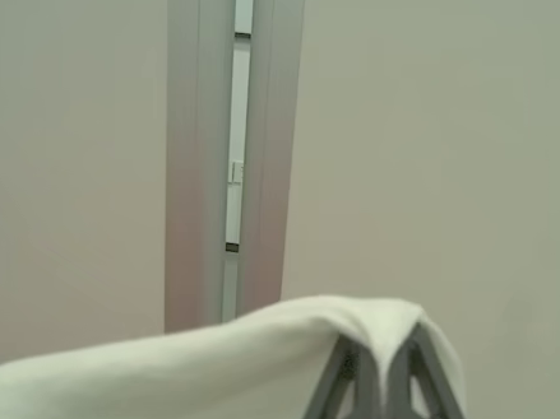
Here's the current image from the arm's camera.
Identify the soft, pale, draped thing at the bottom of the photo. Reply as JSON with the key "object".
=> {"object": "cloth"}
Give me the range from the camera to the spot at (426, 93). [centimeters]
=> 37 centimetres
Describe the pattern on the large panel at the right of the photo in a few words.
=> plain, no pattern
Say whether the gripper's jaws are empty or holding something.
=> holding something
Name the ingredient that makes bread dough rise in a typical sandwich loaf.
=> yeast
